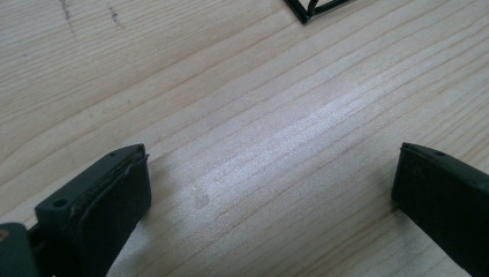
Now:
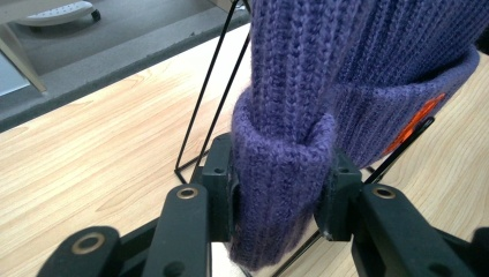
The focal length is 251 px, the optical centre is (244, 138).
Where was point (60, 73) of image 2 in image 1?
out of view
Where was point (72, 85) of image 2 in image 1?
out of view
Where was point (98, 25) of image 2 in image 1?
out of view
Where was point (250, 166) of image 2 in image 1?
moved
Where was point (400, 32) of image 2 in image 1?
out of view
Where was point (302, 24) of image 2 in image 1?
moved
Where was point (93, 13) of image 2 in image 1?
out of view
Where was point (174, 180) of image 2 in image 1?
out of view
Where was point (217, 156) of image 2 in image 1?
on the gripper
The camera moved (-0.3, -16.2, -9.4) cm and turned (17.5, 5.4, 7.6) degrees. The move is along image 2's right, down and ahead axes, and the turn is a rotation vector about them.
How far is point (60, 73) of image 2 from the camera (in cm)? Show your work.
In image 1: out of view, so can't triangulate
Depth ≈ 125.4 cm
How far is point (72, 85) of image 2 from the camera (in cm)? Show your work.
In image 1: out of view, so can't triangulate
Depth ≈ 120.2 cm
